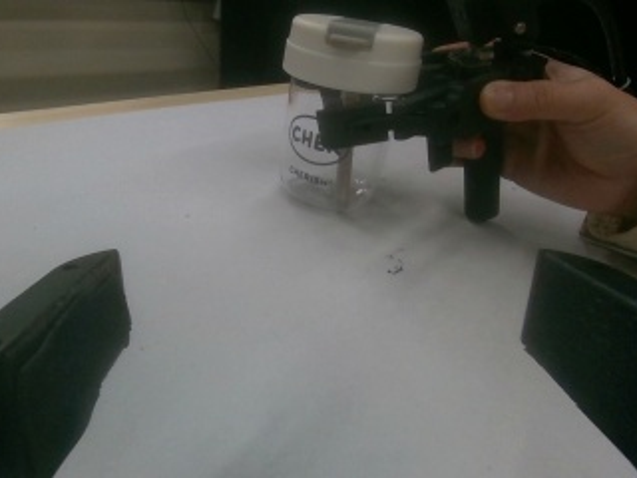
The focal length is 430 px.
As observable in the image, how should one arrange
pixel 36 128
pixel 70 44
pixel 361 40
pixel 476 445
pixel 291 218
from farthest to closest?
pixel 70 44 → pixel 36 128 → pixel 291 218 → pixel 361 40 → pixel 476 445

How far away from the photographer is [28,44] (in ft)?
4.07

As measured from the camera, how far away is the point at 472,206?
309 mm

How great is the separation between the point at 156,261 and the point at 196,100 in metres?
0.38

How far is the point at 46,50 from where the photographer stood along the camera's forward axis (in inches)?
50.81

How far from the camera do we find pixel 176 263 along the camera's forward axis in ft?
0.74

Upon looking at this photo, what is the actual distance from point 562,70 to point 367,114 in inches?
4.39

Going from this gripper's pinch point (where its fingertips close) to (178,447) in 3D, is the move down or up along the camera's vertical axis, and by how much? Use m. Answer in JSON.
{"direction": "down", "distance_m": 0.064}

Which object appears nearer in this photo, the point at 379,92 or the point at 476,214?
the point at 379,92

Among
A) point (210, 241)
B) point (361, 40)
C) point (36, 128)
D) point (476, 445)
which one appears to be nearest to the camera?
point (476, 445)

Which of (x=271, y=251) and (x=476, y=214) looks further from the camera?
(x=476, y=214)

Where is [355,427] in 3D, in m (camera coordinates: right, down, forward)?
(0.014, 0.071, 0.165)

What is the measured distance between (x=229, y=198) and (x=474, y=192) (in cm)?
16.7

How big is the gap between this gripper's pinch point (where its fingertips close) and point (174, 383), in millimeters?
90

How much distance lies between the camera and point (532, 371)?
0.684 feet

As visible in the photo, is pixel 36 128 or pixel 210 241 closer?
pixel 210 241

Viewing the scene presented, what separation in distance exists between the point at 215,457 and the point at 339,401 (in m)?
0.05

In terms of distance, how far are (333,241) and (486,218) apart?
4.59 inches

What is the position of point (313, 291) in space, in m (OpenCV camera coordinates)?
(-0.003, 0.028, 0.229)

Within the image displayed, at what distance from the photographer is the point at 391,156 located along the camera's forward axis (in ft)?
1.37

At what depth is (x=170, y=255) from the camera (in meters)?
0.23

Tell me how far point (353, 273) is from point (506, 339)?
0.08 metres

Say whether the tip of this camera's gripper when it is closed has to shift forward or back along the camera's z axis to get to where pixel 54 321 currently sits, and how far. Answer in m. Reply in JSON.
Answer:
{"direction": "back", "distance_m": 0.051}

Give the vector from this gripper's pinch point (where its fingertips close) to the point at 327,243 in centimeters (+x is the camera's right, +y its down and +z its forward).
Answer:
(0.5, -0.4, 15.6)

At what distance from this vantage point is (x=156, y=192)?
0.29 m

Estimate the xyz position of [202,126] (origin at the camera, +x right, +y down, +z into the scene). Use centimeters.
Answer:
(-11.3, -10.8, 40.7)

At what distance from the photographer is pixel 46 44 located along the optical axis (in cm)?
128.2
